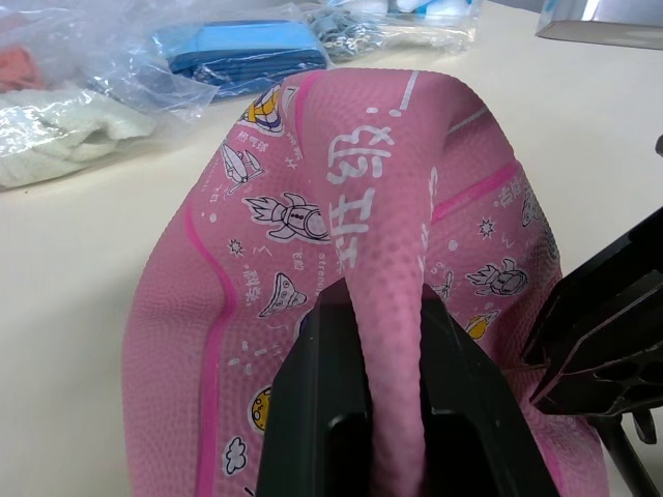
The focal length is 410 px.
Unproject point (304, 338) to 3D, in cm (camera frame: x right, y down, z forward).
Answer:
(-0.5, 1.4, 6.5)

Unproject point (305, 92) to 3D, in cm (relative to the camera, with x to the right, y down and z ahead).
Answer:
(-0.6, -3.4, 8.8)

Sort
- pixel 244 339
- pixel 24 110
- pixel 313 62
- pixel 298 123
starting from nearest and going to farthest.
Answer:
pixel 298 123
pixel 244 339
pixel 24 110
pixel 313 62

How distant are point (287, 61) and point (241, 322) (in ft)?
1.294

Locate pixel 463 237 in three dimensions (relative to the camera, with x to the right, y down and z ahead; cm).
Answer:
(3.6, -0.3, 11.3)

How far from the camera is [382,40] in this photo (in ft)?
1.706

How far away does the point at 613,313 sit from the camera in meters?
0.092

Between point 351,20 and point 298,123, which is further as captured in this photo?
point 351,20

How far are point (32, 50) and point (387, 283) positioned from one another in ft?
1.480

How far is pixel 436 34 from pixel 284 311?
52.5 centimetres

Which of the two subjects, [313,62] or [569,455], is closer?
[569,455]

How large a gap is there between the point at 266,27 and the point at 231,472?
1.596 feet

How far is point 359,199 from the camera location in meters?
0.066

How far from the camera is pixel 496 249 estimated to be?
0.383 ft

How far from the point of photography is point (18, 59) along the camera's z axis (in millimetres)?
352

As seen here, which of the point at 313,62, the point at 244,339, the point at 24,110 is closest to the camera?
the point at 244,339

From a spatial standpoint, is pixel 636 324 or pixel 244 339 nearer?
pixel 636 324

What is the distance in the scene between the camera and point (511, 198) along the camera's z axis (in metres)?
0.115

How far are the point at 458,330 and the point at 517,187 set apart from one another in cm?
6.6

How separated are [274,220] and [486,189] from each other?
61mm

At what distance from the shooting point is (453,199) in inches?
4.38

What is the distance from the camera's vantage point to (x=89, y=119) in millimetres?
308

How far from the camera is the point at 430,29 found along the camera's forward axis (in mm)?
535
